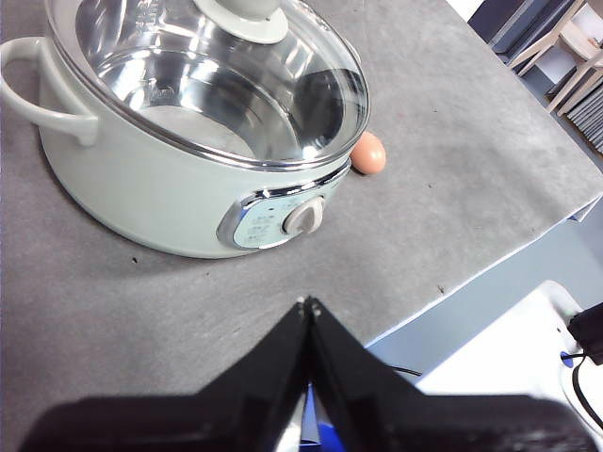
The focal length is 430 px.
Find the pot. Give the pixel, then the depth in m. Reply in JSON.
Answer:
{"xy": [122, 188], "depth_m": 0.289}

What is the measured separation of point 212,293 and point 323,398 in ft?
0.896

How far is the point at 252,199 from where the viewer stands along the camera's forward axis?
11.76 inches

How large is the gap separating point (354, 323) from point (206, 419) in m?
0.361

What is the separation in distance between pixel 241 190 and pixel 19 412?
0.630 feet

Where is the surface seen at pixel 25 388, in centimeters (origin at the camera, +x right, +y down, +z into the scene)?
(-17.6, 10.1, 26.7)

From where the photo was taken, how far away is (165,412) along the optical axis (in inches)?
2.15

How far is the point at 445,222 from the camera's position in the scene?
1.814ft

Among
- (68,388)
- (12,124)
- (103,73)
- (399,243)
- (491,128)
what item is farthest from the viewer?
(491,128)

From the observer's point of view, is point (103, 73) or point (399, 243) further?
point (399, 243)

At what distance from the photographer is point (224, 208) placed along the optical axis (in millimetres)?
299

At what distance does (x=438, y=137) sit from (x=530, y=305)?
0.924 feet

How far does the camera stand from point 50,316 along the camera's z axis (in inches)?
11.62

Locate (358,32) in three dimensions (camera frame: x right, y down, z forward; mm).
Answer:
(86, -335, 741)

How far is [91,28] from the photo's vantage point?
0.298 metres

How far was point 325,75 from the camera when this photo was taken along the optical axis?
1.274 feet

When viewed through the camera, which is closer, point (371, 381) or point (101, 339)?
point (371, 381)

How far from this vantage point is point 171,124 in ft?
1.358
